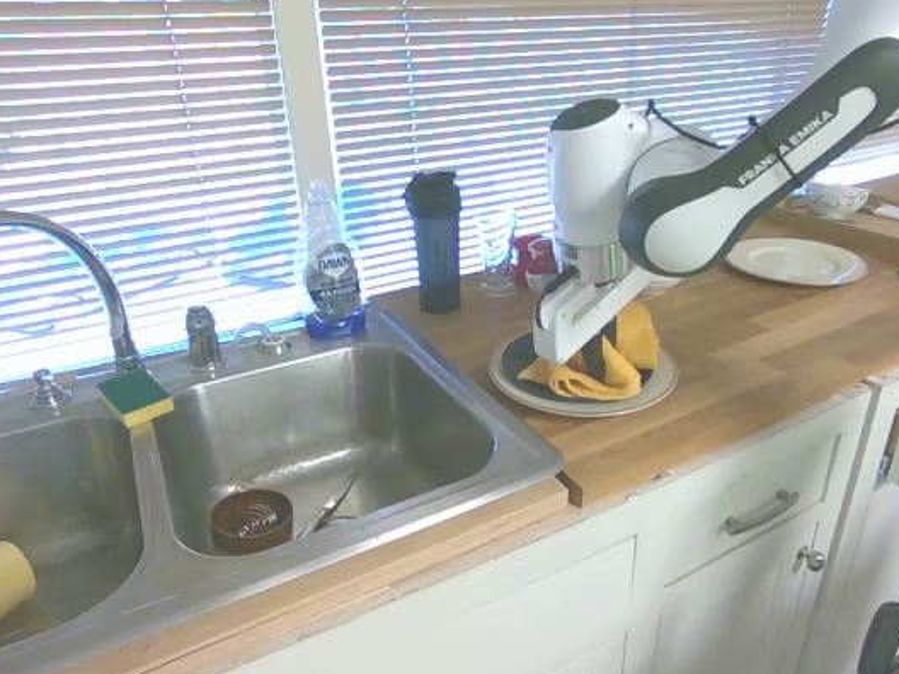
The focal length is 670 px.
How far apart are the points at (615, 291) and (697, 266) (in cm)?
19.1
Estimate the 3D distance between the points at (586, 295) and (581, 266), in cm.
3.7
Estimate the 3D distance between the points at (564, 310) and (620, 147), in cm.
17.6
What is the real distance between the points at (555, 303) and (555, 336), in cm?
3.5
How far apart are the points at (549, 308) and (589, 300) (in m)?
0.06
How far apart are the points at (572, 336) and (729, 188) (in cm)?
24.9
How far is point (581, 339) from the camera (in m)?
0.76
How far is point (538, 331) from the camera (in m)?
0.74
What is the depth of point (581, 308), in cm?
74.7
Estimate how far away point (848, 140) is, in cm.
53.0
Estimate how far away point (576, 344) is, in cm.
75.9
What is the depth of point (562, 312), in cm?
71.7
